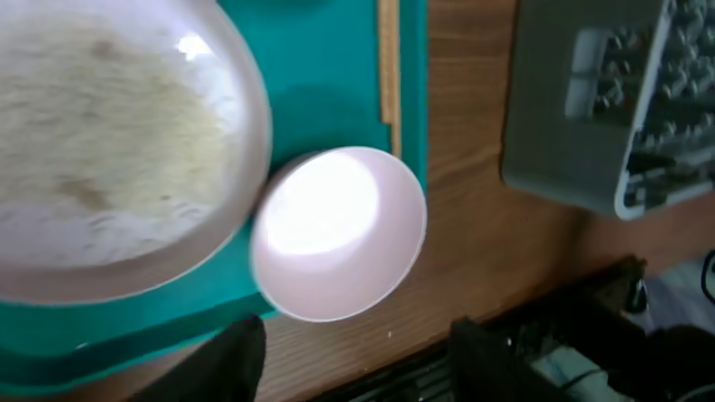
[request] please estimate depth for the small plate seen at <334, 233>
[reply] 0.279 metres.
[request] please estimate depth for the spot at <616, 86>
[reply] 0.241 metres.
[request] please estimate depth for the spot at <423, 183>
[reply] 0.284 metres.
